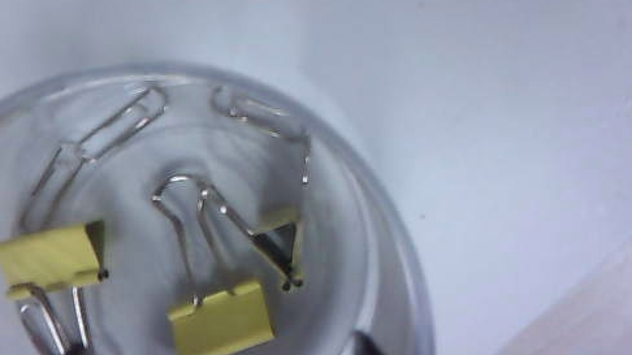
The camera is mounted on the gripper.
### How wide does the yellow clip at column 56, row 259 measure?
16 mm

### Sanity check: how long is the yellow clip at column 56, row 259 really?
25 mm

